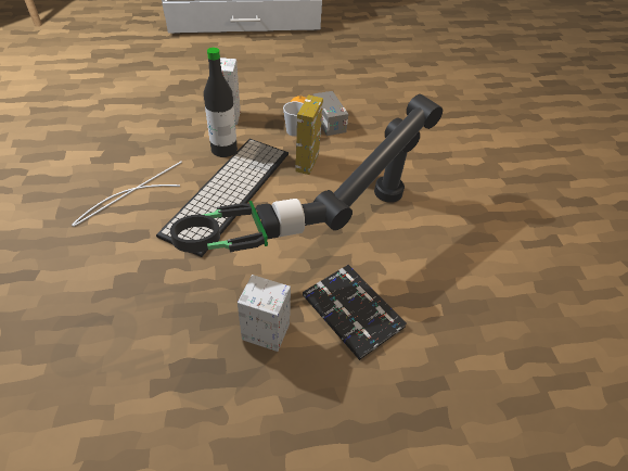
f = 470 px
What is the Euclidean distance between the keyboard at <229, 188> and the box at <308, 134> (feet)?
Answer: Measured point to point, the keyboard at <229, 188> and the box at <308, 134> are 0.8ft apart.
What is the Euclidean distance between the spot at pixel <247, 143> and the spot at pixel <256, 170> (feet)?
Answer: Measured point to point, the spot at pixel <247, 143> and the spot at pixel <256, 170> are 0.4ft apart.
What is the Euclidean distance between the spot at pixel <36, 209> and the spot at pixel <285, 249> (feet)?
Answer: Measured point to point, the spot at pixel <36, 209> and the spot at pixel <285, 249> are 2.1ft apart.
What is the Euclidean distance between the spot at pixel <273, 170> and the spot at pixel <434, 293> (feet)?
Answer: Measured point to point, the spot at pixel <273, 170> and the spot at pixel <434, 293> are 1.8ft apart.
